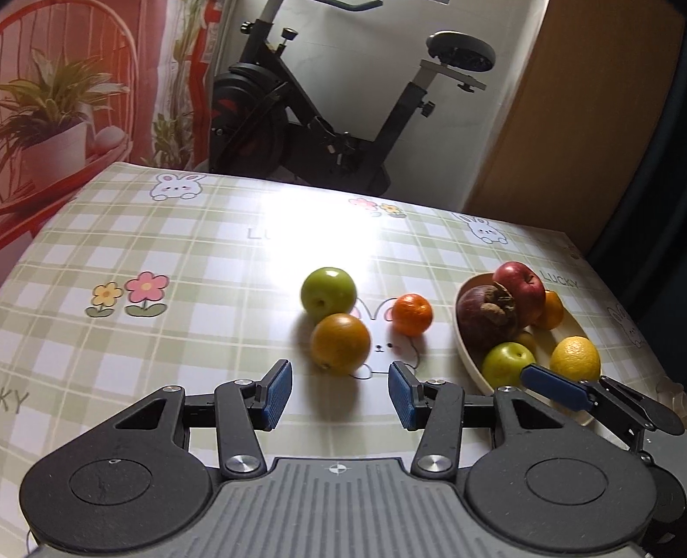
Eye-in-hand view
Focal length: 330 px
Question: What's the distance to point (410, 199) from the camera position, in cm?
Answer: 134.2 centimeters

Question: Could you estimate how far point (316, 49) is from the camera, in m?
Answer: 1.063 meters

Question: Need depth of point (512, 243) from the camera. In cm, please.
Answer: 46.6 centimeters

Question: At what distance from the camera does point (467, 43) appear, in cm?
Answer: 61.0 centimeters

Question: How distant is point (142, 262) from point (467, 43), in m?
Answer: 0.832 meters

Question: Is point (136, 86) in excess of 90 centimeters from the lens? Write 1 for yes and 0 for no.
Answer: 0

